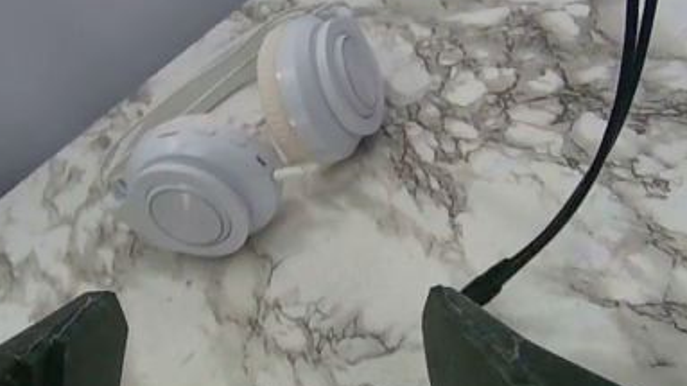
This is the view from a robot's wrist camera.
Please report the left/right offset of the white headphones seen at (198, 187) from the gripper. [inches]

Left by 1.6 in

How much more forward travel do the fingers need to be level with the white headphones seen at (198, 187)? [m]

~0.161 m

